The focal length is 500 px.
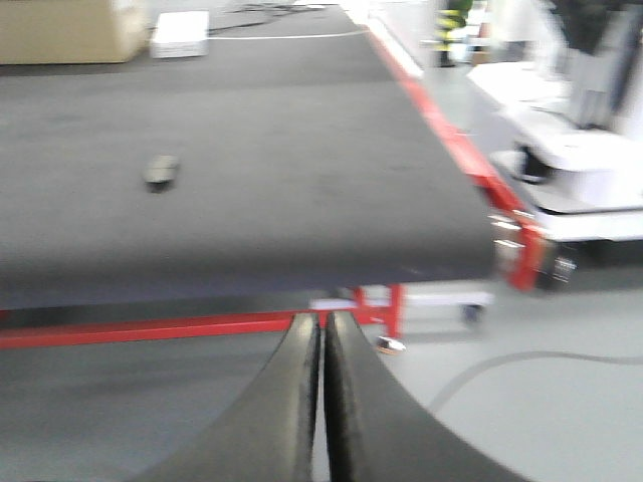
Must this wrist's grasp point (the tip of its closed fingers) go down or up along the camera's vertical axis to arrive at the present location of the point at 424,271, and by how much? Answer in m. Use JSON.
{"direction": "down", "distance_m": 0.030}

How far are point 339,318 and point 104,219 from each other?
0.627 metres

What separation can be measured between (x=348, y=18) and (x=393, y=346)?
4.324 ft

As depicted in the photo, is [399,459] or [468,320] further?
[468,320]

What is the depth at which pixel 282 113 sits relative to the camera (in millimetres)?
1025

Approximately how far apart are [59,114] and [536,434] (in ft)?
4.465

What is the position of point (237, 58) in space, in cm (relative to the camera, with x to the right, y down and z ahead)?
(-24.4, -49.3, 147.0)

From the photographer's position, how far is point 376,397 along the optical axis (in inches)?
3.14

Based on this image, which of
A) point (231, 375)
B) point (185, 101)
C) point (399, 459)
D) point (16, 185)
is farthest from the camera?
point (231, 375)

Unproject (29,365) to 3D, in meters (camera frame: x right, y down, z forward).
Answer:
(-0.886, 0.426, 1.528)

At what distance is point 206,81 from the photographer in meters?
1.256

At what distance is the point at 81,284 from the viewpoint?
609 millimetres

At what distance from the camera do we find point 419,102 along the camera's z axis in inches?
41.89

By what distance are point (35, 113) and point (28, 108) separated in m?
0.045

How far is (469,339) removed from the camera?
1.596m

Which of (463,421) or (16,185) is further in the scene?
(463,421)

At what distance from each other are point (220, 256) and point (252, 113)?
49.5cm

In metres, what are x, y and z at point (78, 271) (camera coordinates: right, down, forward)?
(-0.292, 0.056, 0.606)

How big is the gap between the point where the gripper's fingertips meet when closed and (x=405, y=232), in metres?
0.536

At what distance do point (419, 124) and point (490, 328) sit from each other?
3.093ft

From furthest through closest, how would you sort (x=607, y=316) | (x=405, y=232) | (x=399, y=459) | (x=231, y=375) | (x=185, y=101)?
(x=607, y=316)
(x=231, y=375)
(x=185, y=101)
(x=405, y=232)
(x=399, y=459)

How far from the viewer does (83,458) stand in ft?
4.092

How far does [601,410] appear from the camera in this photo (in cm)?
135.0

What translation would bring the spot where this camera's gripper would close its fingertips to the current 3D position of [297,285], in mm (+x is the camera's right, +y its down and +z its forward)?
(-28, 45, 494)

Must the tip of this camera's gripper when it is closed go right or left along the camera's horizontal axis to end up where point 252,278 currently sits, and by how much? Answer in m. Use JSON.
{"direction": "left", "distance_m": 0.085}

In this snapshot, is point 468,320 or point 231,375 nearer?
point 231,375

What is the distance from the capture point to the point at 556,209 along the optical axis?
1.643 m
